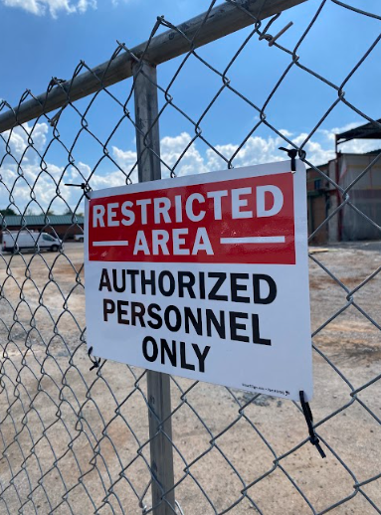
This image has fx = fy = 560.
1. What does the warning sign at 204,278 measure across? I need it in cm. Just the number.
30.4
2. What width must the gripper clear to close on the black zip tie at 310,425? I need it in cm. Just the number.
0.6
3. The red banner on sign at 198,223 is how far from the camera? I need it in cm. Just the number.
71.2
